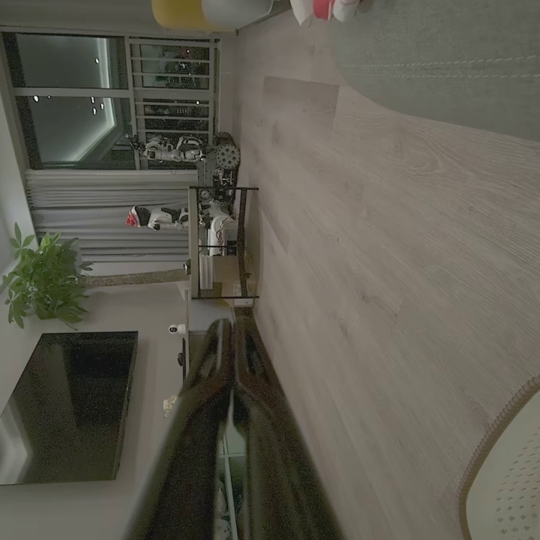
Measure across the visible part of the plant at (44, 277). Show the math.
True span: about 77.1 cm
Opposite edges: (5, 274), (83, 281)
Apparent span = sqrt((83 - 5)^2 + (281 - 274)^2) = 78 px
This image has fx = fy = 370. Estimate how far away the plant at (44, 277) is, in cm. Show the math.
Distance = focal length * true span / apparent span = 370 * 77.1 / 78 = 365.7 cm
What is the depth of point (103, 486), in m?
2.055
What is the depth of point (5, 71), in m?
3.635
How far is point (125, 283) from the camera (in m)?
3.304
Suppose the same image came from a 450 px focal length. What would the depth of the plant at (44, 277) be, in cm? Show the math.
Distance = focal length * true span / apparent span = 450 * 77.1 / 78 = 444.8 cm
